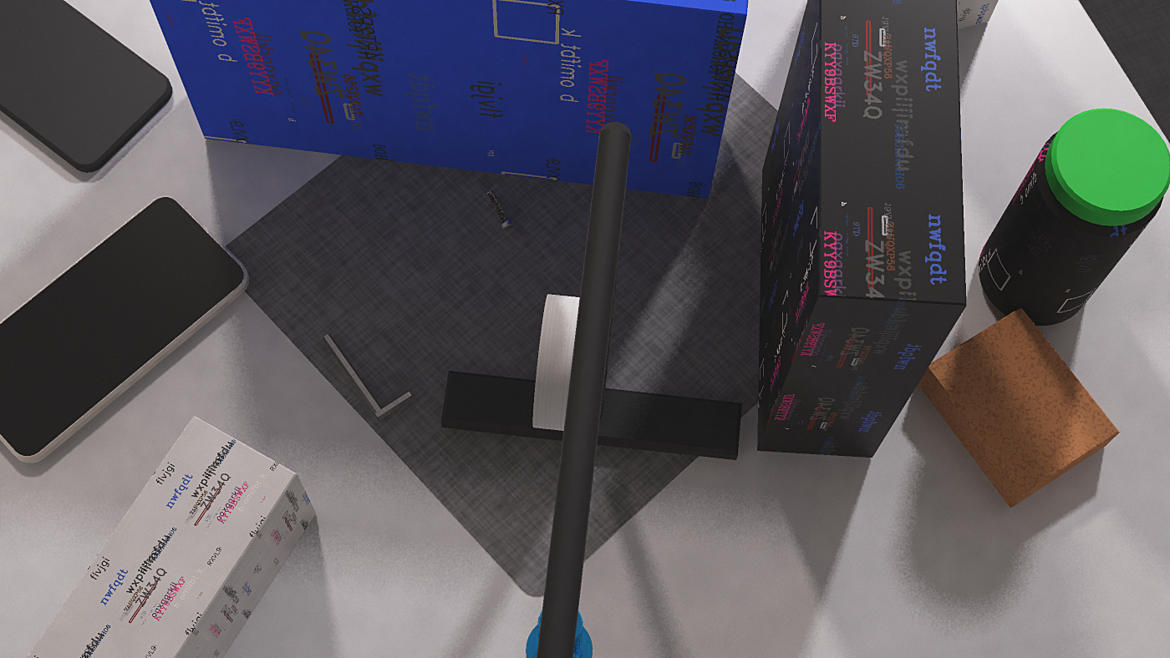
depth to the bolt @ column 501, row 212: 37.1 inches.
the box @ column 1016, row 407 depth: 34.9 inches.
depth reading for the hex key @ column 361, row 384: 35.6 inches.
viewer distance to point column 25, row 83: 38.0 inches.
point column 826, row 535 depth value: 34.8 inches.
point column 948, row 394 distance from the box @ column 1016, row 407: 1.4 inches.
